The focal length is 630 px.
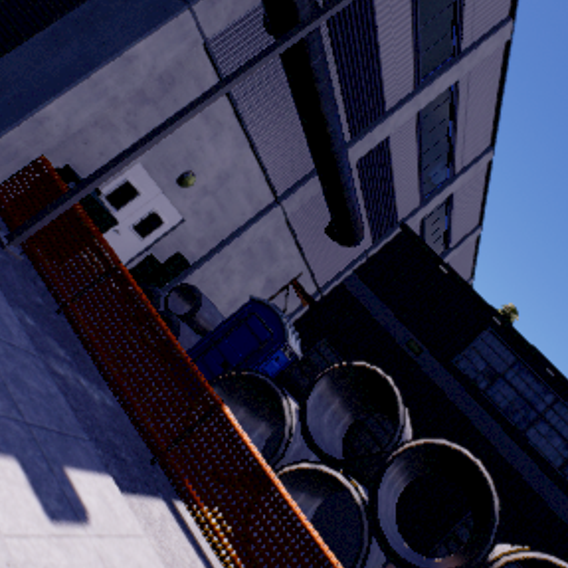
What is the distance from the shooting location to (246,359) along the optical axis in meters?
15.2

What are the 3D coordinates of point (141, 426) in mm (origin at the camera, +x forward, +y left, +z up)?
(9718, 2009, -1994)

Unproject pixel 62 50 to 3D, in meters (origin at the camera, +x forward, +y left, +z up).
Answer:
(11.84, 4.11, 4.43)

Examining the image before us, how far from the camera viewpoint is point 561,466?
650 inches

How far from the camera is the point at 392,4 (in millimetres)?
15569

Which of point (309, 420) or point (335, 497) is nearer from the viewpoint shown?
point (309, 420)

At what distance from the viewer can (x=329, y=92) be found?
14.2 m

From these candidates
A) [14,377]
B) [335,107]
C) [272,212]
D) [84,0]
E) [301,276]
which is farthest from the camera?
[301,276]

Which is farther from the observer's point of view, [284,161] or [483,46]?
[483,46]

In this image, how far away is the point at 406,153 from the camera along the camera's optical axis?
2233cm

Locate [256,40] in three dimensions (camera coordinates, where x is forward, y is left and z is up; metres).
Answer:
(13.62, 0.58, 5.45)

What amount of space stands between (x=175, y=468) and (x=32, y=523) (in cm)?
424

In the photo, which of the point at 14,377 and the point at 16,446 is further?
the point at 14,377

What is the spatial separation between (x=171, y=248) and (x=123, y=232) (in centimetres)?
182

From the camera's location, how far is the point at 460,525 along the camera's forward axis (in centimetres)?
1660

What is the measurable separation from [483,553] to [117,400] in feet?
19.4

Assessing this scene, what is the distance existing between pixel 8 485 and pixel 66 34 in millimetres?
9702

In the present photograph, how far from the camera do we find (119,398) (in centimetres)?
994

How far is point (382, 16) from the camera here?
15.7 m

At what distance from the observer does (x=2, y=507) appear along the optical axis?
16.5 ft

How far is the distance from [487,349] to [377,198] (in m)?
7.93

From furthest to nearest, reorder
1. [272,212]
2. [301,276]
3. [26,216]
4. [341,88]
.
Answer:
[301,276], [272,212], [341,88], [26,216]

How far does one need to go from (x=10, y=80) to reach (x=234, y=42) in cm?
445
